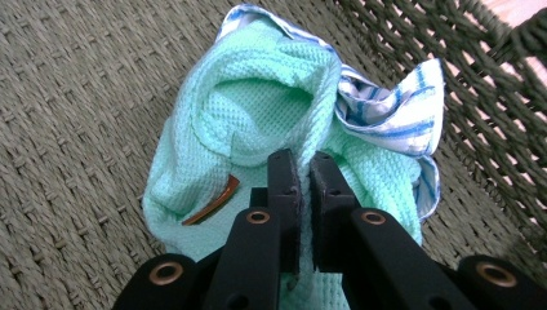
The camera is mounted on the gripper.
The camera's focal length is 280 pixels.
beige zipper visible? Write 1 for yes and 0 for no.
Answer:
0
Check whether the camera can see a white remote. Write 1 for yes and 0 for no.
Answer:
0
For my depth test, please say which of the spot at [333, 76] and the mint cloth near [258, 122] is the farther object. Not visible? Then just say can't see it.
Answer:
The mint cloth near [258, 122]
Out of the spot at [76, 277] and the spot at [319, 252], which is closer in?
Answer:
The spot at [319, 252]
Estimate the distance between the camera and the spot at [31, 125].
Answer:
Approximately 14.7 centimetres
